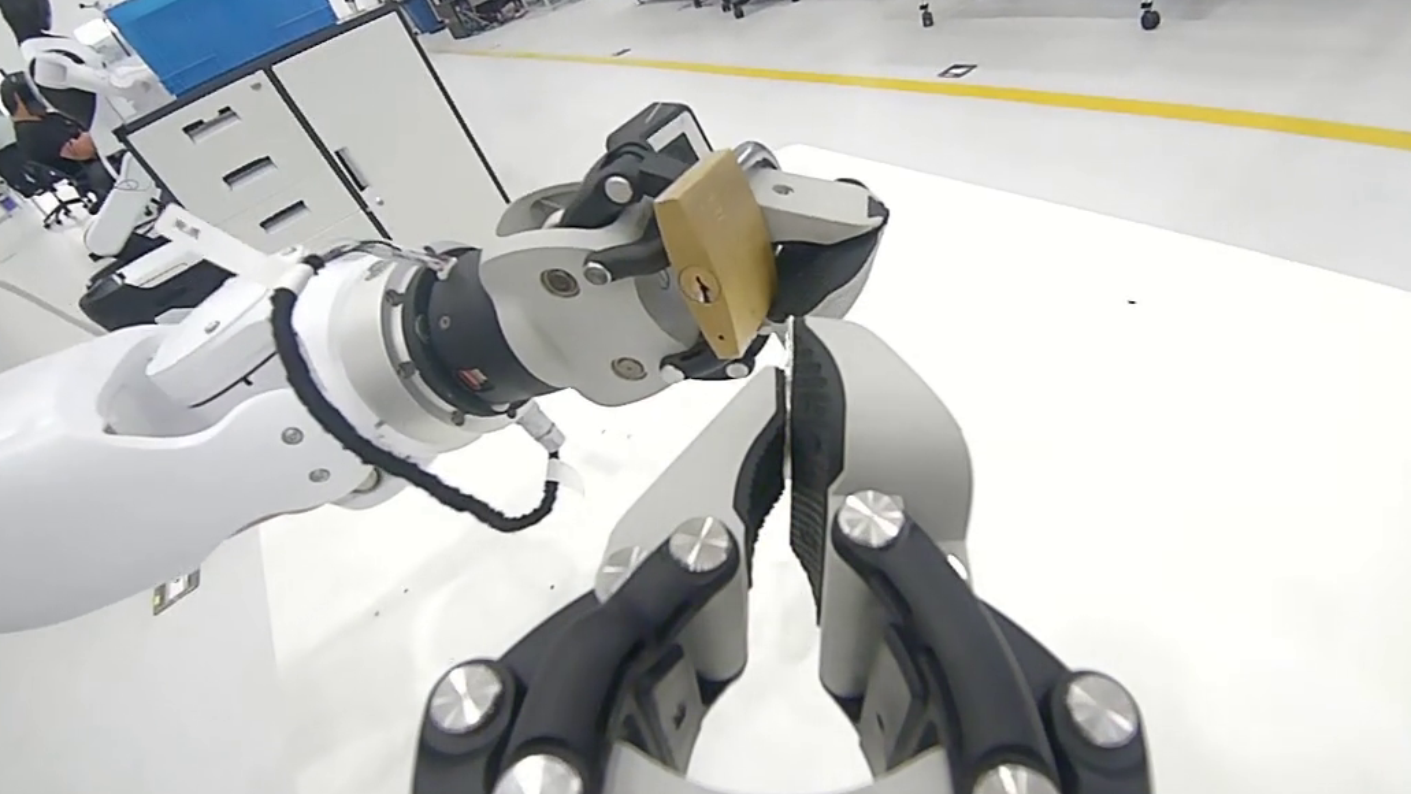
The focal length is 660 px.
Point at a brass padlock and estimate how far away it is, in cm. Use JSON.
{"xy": [717, 273], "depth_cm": 18.0}
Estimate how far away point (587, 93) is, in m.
3.84
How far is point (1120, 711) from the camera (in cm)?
6.9
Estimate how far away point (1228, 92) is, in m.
1.80
